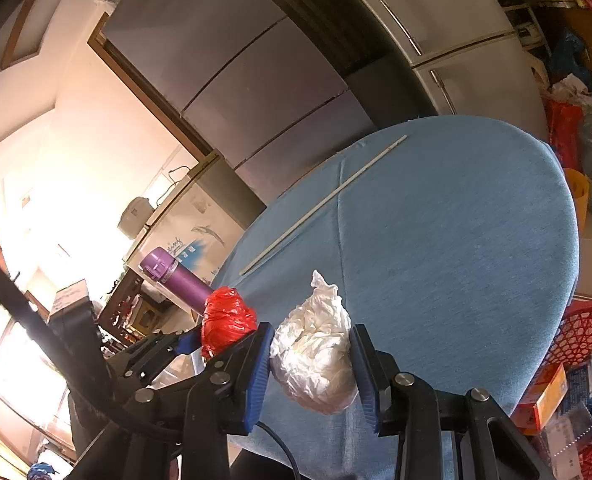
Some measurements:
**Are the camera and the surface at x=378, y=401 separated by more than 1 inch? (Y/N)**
Y.

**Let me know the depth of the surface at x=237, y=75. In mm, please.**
The surface at x=237, y=75 sits about 765 millimeters away.

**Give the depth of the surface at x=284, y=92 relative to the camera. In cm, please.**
It's roughly 79.4 centimeters from the lens.

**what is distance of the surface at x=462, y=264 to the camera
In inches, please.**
Roughly 10.2 inches.

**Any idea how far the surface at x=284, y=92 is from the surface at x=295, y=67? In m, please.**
Just about 0.102 meters.

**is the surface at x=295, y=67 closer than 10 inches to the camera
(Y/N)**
N.

